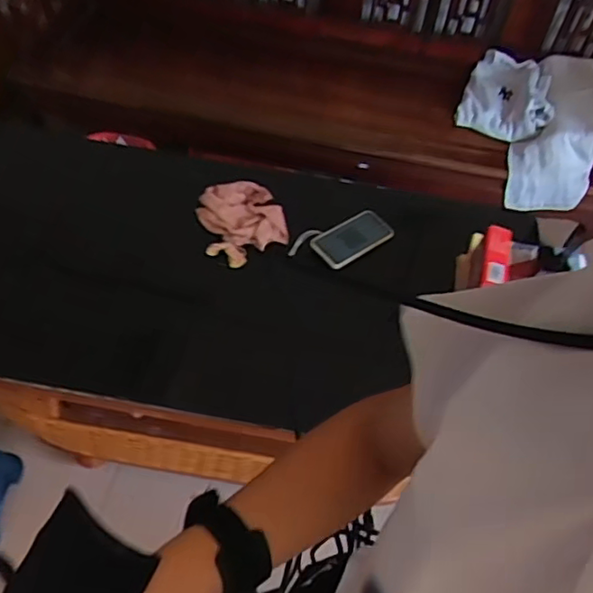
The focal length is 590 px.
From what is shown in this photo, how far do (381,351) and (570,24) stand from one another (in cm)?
123.7

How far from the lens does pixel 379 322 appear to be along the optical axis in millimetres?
1321

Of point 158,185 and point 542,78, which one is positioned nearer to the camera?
point 158,185

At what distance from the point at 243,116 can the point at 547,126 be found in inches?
33.40

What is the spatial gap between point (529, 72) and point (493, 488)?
183.8 cm

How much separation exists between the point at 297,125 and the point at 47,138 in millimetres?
657

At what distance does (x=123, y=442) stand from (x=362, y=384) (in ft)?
1.844

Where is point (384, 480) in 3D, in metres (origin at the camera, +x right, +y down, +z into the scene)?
(0.060, 0.126, 0.406)

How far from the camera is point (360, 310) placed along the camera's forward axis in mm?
1306

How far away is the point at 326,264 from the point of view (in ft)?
3.877

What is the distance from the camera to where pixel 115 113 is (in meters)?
1.722

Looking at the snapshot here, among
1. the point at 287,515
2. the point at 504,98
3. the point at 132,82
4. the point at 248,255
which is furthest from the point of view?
the point at 504,98

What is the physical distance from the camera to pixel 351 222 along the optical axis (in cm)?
118.3

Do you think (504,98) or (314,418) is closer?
(314,418)

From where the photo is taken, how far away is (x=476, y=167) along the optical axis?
65.06 inches

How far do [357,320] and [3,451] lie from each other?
2.849 ft

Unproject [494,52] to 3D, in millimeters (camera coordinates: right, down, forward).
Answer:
(610, -751, 1826)

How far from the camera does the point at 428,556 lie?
25.1 cm

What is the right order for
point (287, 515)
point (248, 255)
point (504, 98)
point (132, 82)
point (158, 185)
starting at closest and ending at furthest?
point (287, 515) < point (248, 255) < point (158, 185) < point (132, 82) < point (504, 98)

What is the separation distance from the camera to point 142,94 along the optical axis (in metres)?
1.573

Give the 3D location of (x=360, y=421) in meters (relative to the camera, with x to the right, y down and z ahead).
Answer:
(0.045, 0.087, 0.413)

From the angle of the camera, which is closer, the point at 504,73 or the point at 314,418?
the point at 314,418

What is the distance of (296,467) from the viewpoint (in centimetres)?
39.9
